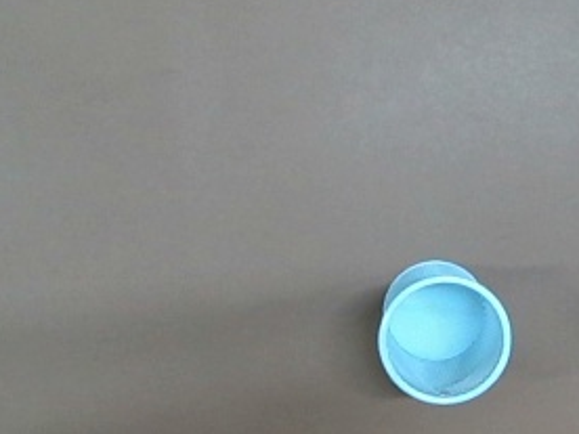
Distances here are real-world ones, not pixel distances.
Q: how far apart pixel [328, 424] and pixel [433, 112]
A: Roughly 261 mm in a straight line.
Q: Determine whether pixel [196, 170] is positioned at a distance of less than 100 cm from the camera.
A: Yes
